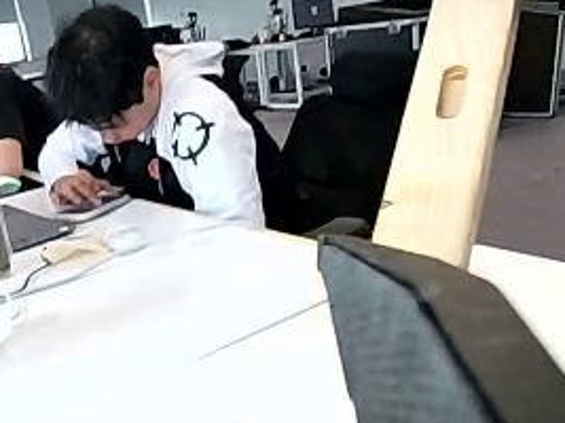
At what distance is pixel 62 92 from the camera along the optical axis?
1.03 meters

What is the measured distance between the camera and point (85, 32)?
1028mm

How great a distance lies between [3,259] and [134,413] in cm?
46.4

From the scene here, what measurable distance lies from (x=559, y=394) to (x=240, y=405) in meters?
0.49

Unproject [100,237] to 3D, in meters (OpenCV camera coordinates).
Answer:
(-0.284, 0.043, 0.975)

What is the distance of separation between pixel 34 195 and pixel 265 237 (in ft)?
2.13

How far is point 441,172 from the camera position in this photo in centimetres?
31.3

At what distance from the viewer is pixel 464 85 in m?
0.32

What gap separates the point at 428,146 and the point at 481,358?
10.23 inches

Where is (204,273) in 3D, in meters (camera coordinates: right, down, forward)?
(-0.100, 0.081, 0.821)

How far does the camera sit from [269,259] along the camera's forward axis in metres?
0.85

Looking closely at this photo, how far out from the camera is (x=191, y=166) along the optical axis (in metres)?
1.14

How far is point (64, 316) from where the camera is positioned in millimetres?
727

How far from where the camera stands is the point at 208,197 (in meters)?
1.15

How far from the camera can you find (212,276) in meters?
0.81

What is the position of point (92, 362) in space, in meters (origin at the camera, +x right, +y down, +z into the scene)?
(-0.188, 0.152, 0.614)

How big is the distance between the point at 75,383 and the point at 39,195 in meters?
0.84

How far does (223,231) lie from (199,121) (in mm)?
248
